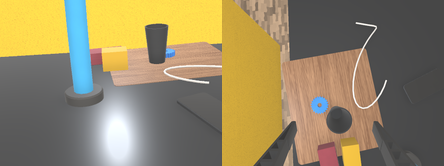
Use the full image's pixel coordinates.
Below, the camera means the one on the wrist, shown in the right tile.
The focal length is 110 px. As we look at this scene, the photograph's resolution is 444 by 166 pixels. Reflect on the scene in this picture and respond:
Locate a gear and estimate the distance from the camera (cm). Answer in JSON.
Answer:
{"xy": [318, 108], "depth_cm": 38.4}

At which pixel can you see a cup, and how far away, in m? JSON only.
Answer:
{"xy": [338, 120], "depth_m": 0.378}

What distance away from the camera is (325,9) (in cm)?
42.7

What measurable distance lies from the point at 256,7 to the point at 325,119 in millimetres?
1516

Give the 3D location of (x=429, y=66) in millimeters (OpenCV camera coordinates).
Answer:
(363, -63, 429)

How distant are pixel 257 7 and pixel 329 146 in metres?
1.584

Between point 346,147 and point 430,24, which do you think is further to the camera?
point 430,24

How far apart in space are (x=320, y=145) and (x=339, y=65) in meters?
0.283

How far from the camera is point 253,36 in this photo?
0.780m

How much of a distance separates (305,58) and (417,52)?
0.422 meters

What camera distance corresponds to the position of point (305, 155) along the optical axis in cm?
38.4

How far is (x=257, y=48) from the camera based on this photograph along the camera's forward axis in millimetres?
815

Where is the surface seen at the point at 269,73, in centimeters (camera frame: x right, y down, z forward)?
(-53.9, -8.4, 96.4)

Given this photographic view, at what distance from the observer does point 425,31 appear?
43.9 centimetres

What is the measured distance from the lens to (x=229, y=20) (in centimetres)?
58.8

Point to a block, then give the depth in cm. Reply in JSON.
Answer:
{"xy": [350, 152], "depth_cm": 33.8}

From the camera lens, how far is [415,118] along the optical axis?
0.412 metres

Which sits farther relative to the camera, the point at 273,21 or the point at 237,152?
the point at 273,21

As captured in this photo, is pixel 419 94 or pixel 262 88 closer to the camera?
pixel 419 94

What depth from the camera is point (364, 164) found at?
39.2 centimetres
